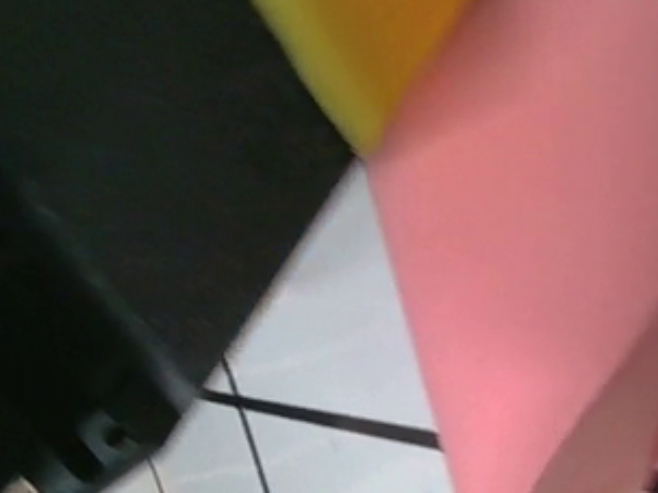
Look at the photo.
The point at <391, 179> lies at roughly 148mm from the camera.
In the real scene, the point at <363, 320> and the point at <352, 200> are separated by 24mm, point to point.
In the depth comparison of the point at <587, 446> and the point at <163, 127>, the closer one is the point at <163, 127>.
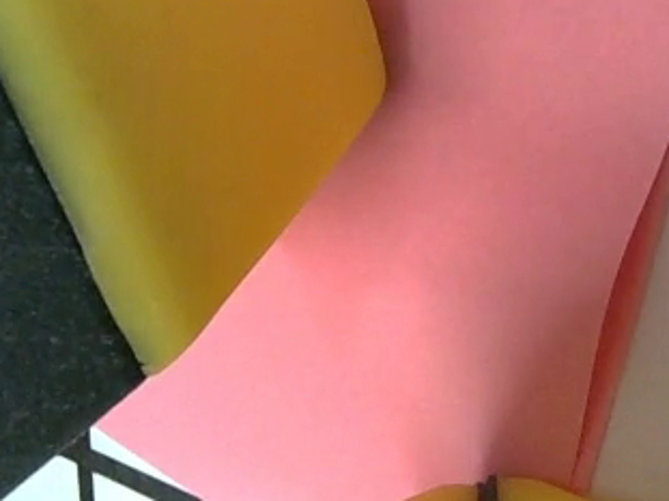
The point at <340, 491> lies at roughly 111mm from the camera.
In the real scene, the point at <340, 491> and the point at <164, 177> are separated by 58mm, point to point.
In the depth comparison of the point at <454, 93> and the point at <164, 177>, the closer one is the point at <164, 177>.
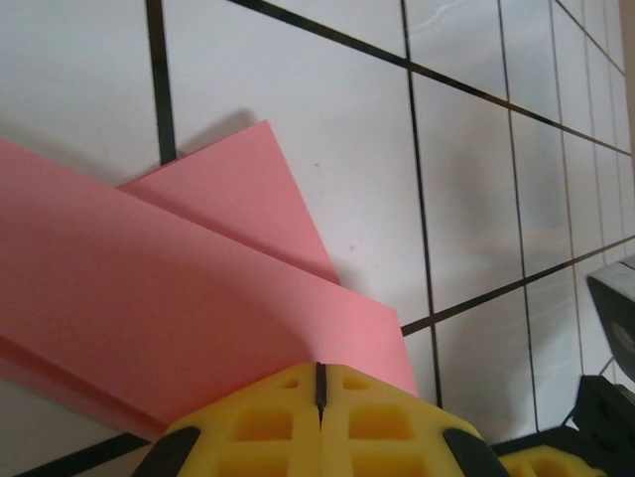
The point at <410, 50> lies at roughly 154mm from the camera.
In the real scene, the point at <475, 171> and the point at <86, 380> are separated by 177mm, point to point.
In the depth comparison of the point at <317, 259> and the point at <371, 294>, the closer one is the point at <317, 259>.
